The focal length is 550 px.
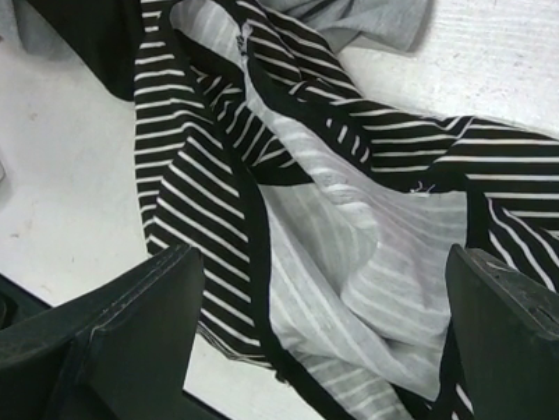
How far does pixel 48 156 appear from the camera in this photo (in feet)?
1.605

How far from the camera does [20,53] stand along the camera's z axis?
527 millimetres

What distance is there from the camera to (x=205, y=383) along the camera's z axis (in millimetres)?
383

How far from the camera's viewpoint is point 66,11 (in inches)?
16.07

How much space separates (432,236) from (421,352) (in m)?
0.051

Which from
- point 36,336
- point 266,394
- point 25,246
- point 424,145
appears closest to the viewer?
point 36,336

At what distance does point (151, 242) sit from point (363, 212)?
0.131 m

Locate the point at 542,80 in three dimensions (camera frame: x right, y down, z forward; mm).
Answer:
(150, -74, 298)

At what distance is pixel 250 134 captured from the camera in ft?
1.093

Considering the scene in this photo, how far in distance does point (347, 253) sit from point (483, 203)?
0.068m

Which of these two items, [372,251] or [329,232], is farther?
[329,232]

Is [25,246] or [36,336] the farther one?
[25,246]

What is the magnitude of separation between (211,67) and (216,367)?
19.8 centimetres

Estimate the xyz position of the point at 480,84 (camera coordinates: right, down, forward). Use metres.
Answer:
(0.120, -0.075, 0.315)

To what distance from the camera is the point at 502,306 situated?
104 millimetres

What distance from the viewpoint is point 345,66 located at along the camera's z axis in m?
0.359

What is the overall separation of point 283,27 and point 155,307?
11.28 inches

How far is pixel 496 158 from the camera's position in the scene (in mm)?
273

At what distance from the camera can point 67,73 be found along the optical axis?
491 mm

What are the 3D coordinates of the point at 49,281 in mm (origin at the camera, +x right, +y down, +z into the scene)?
(-187, 58, 469)

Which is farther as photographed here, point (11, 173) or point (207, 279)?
point (11, 173)

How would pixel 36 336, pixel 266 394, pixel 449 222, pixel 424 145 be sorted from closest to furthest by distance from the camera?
pixel 36 336 < pixel 449 222 < pixel 424 145 < pixel 266 394

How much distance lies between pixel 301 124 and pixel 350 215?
5.2cm
